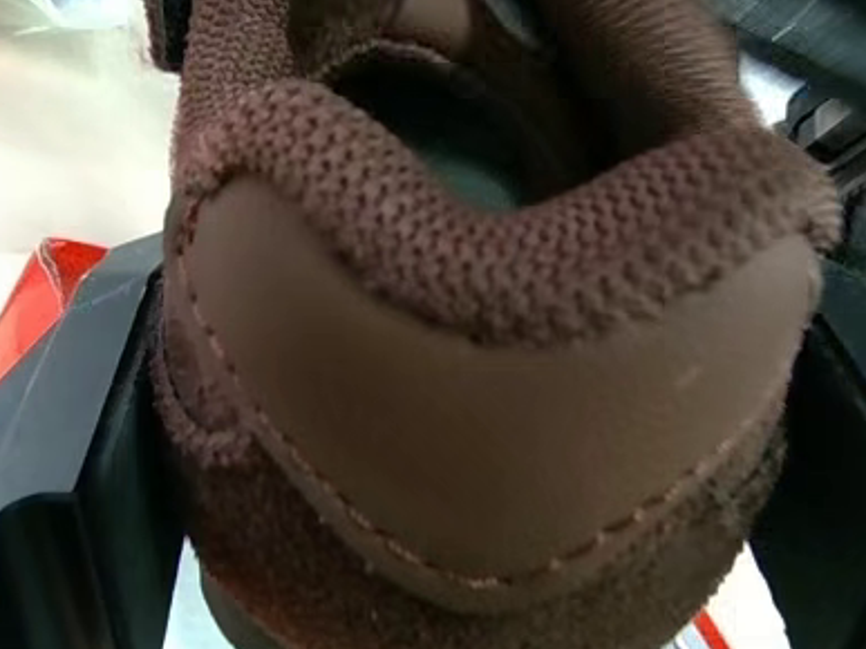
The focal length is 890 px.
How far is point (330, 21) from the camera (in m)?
0.08
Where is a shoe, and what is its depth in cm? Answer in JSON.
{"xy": [495, 238], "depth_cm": 5.6}
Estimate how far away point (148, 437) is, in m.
0.07
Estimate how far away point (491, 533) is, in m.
0.06
